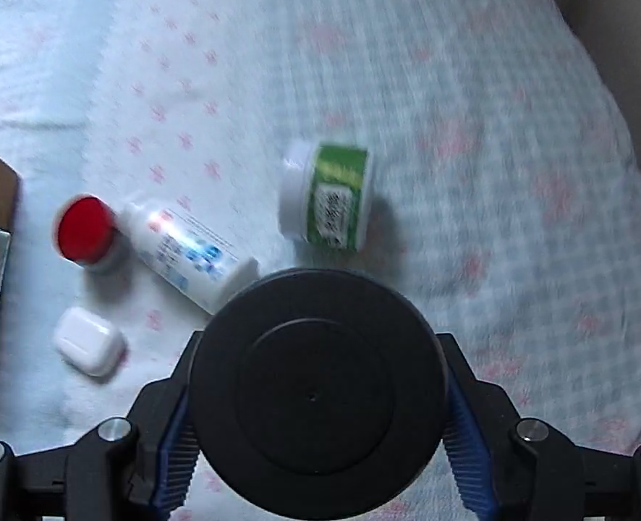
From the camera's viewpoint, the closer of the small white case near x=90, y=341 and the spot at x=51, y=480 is the spot at x=51, y=480.
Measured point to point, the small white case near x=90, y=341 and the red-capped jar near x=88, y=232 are 80 mm apart.
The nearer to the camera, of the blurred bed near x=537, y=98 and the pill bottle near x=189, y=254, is the pill bottle.
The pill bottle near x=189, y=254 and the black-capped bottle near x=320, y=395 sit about 222 mm from each other.
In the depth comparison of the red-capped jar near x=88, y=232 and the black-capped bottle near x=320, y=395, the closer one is the black-capped bottle.
